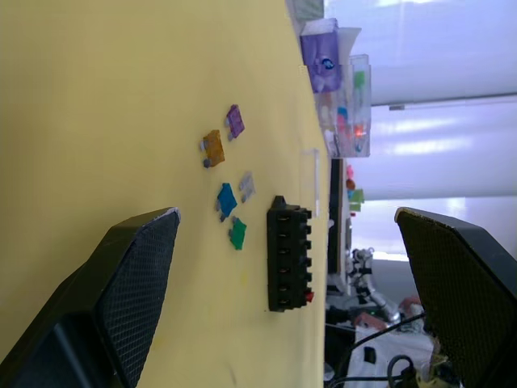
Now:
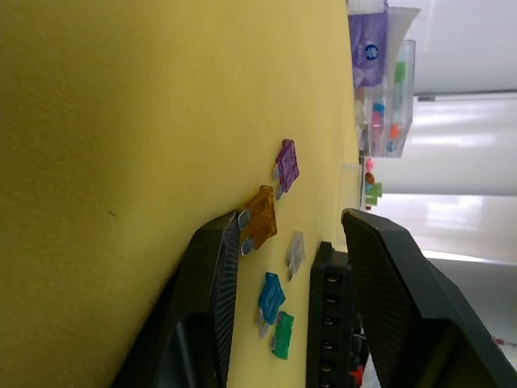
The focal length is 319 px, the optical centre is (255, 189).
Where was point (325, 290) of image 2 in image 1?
[278, 228]
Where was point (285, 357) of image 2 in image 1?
[240, 248]
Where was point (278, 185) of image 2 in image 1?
[229, 132]
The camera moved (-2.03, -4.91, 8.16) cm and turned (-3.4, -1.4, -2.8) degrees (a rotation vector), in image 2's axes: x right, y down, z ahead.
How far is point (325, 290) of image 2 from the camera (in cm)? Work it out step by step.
Match in image 1: (278, 228)
Lens distortion: small
With the camera's turn undone = (278, 228) rotated by (3.4, 1.4, 2.8) degrees = (284, 210)
Shift in y = 210 - 290 = -80 px
Pixels from centre = 210 - 189 = 21 px
Depth = (focal length · move down - pixels from centre · move ahead) / shift = (319 · (-4.91) - 21 · 8.16) / (-80) = (-1566.29 - 171.36) / (-80) = -1737.65 / (-80) = 21.7 cm
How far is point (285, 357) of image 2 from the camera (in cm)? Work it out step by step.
Match in image 1: (240, 248)
Lens distortion: small
With the camera's turn undone = (240, 248) rotated by (3.4, 1.4, 2.8) degrees = (246, 228)
Shift in y = 228 - 357 = -129 px
Pixels from centre = 228 - 189 = 39 px
Depth = (focal length · move down - pixels from centre · move ahead) / shift = (319 · (-4.91) - 39 · 8.16) / (-129) = (-1566.29 - 318.24) / (-129) = -1884.53 / (-129) = 14.6 cm
